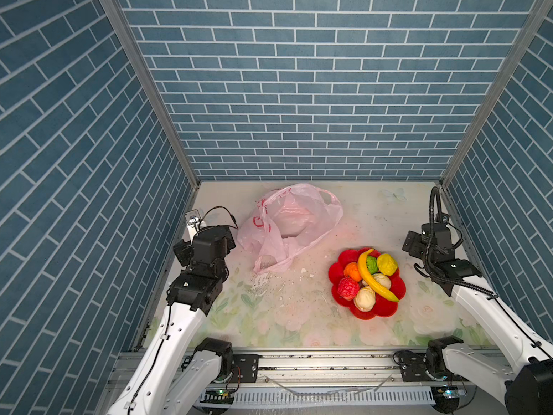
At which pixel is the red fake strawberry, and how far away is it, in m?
(347, 287), 0.833 m
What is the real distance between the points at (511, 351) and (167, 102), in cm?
118.8
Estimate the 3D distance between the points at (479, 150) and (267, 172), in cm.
89.3
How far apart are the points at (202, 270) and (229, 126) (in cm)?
67.1
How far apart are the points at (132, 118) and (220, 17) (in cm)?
41.3
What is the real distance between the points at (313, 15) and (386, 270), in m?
0.809
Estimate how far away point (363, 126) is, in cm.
104.1
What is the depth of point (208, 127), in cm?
104.6
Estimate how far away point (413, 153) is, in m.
1.152
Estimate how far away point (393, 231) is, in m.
1.065
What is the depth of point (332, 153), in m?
1.146
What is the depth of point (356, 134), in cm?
107.5
